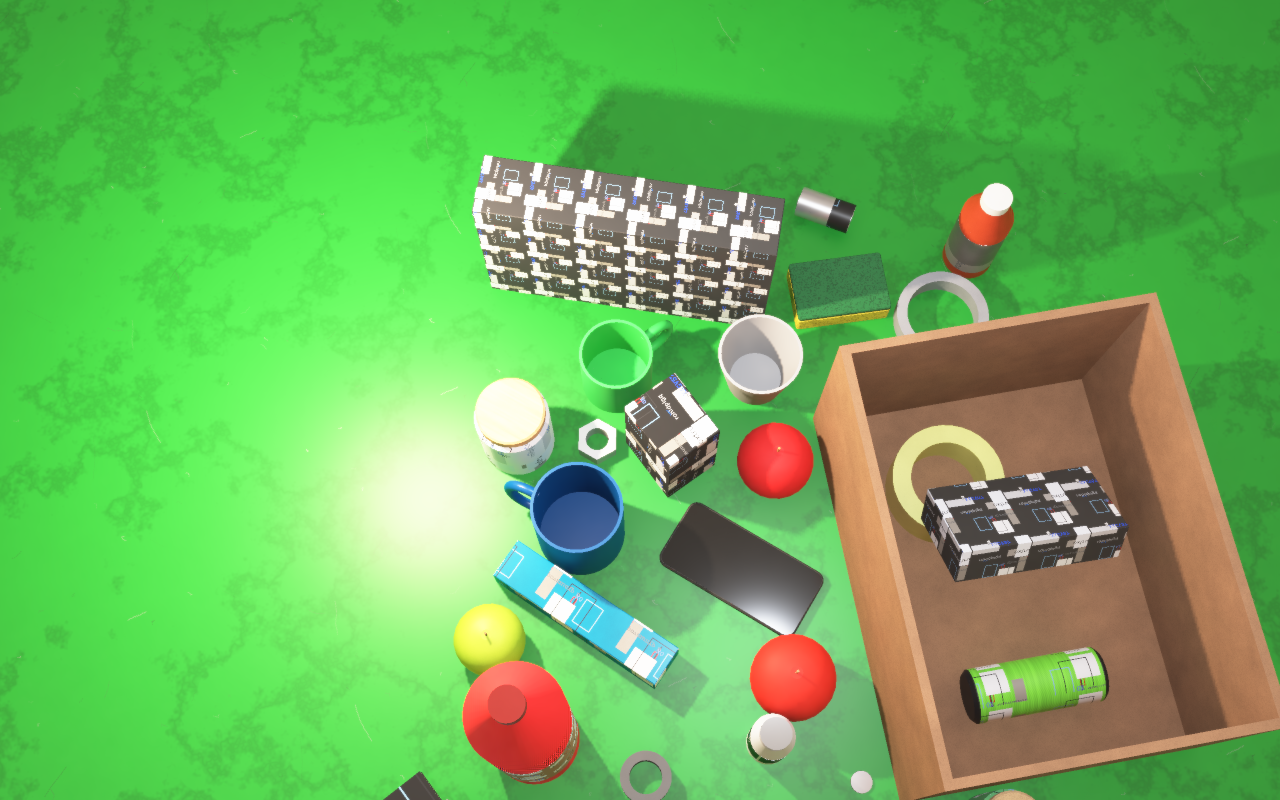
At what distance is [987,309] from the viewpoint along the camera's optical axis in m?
1.532

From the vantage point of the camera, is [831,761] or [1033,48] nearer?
[831,761]

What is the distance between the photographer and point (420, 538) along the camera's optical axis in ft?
4.856

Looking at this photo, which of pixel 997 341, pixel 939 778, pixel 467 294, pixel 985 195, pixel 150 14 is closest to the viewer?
pixel 939 778

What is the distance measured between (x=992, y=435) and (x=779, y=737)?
413 millimetres

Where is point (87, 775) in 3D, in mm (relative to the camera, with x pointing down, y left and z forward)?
(369, 543, 1407)

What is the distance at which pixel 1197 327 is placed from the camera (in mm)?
1550

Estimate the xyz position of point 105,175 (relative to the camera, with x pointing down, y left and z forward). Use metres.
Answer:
(-0.253, 0.602, 1.611)

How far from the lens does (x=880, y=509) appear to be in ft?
4.142

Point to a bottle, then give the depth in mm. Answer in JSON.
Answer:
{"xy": [770, 739], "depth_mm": 1318}

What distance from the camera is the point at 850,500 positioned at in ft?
4.547

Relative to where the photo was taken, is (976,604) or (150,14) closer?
(976,604)

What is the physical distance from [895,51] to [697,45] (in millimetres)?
229

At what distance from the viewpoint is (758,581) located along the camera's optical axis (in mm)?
1457

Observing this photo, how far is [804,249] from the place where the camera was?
5.185 feet

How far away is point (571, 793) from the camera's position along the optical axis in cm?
140.0

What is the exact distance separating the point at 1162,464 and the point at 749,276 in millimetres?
433

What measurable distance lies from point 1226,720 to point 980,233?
0.525 metres
